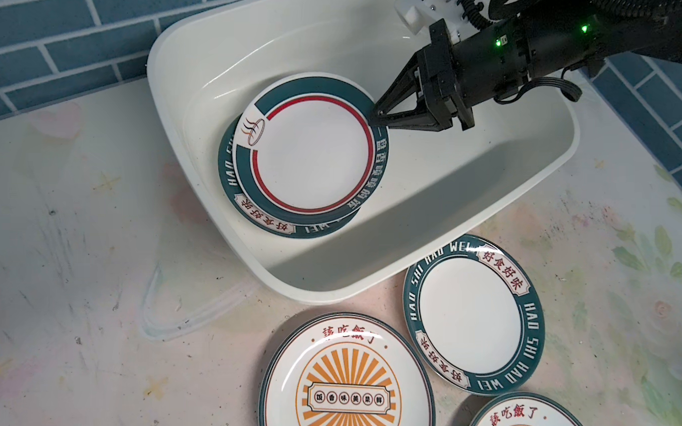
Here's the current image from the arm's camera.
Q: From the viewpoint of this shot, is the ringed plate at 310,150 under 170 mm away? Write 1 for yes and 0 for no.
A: 0
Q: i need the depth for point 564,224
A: about 508 mm
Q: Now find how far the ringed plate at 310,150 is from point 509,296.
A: about 298 mm
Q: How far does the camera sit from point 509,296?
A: about 423 mm
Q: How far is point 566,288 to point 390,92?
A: about 339 mm
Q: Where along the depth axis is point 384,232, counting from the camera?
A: about 419 mm
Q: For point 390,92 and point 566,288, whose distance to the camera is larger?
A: point 566,288
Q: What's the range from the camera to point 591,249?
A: about 501 mm
